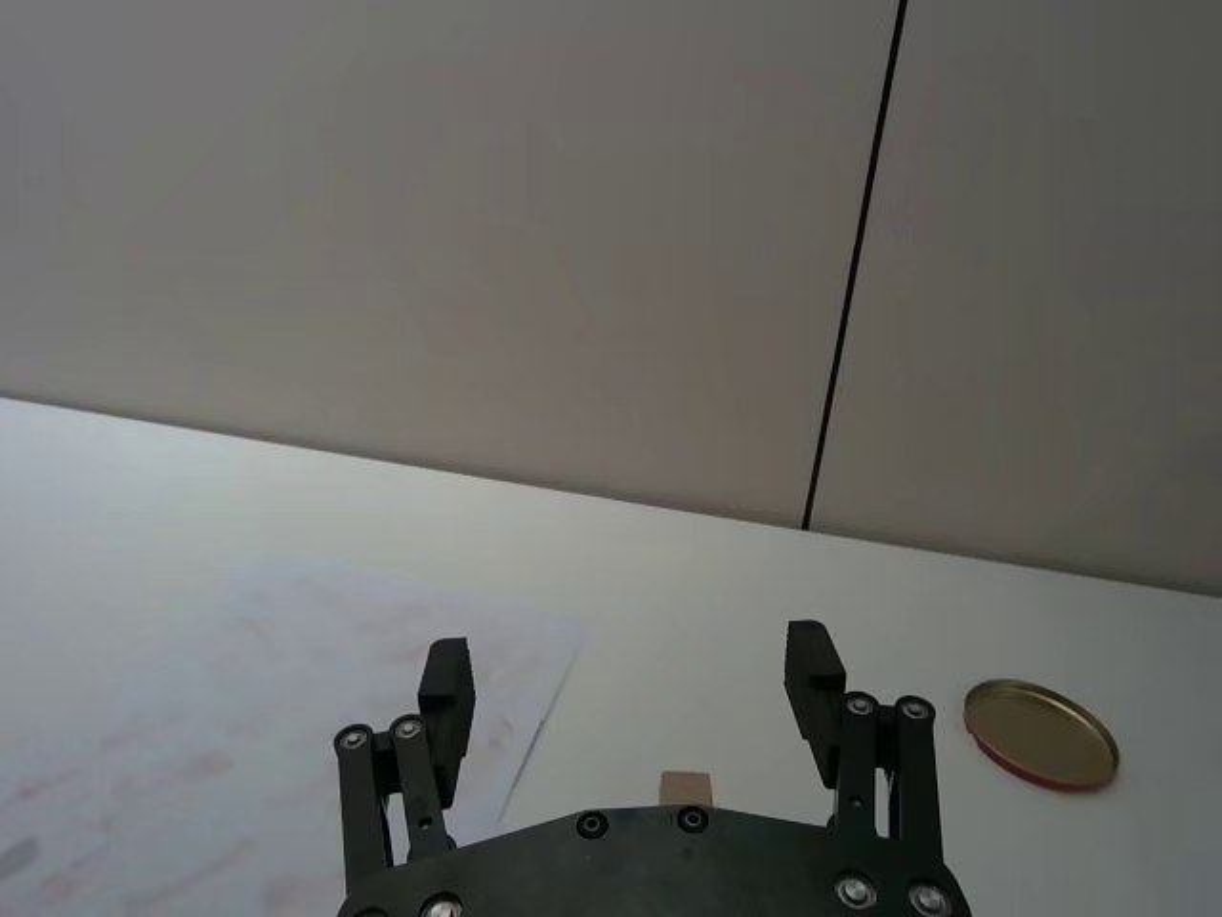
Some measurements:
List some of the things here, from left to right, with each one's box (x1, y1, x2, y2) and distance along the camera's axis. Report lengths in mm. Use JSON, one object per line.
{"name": "white paper sheet", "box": [0, 564, 577, 917], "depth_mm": 303}
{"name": "brown wooden block", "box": [659, 772, 714, 806], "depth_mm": 268}
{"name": "gold jar lid", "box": [964, 680, 1119, 791], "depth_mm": 350}

